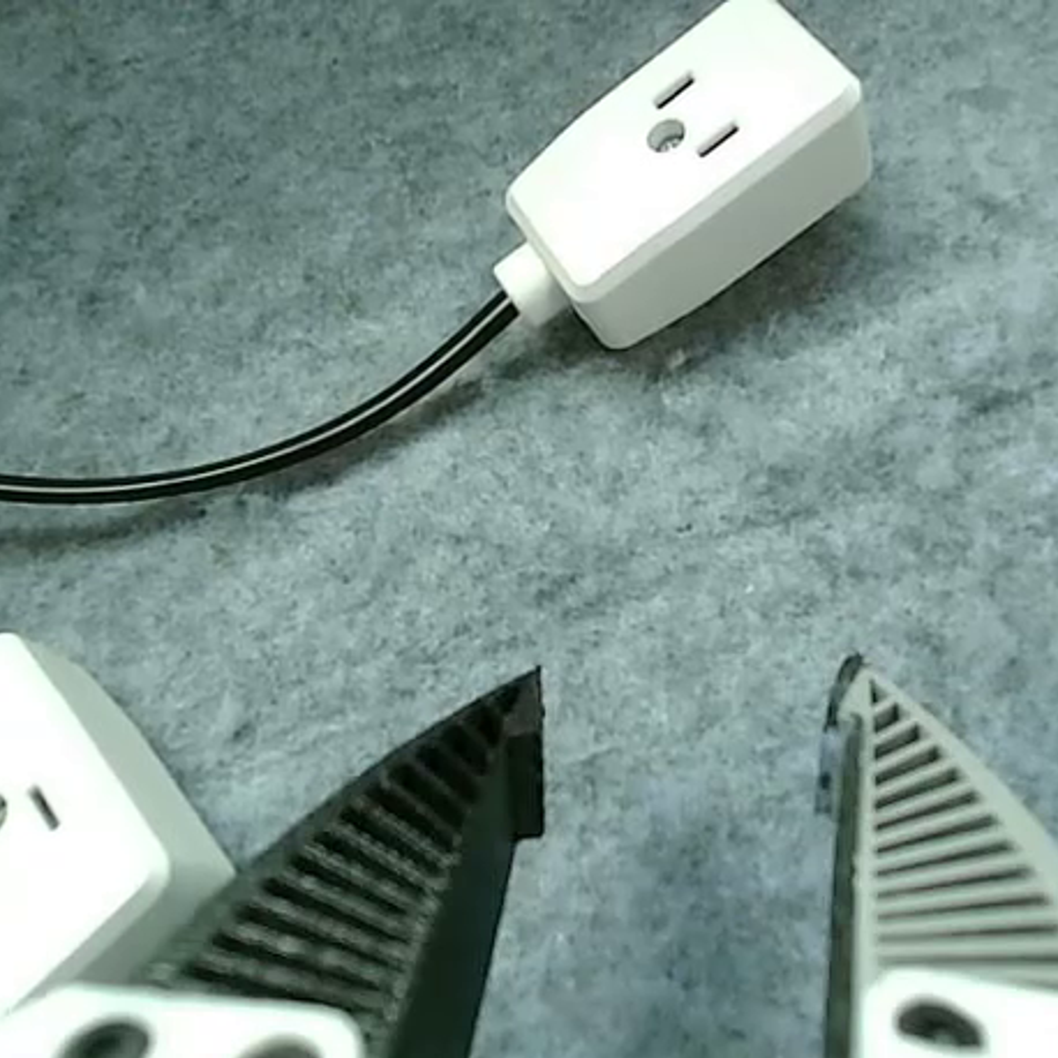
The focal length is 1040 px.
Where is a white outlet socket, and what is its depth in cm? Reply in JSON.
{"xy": [691, 167], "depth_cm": 14.4}
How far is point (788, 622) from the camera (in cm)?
14.0
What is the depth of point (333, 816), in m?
0.098
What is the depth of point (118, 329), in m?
0.183
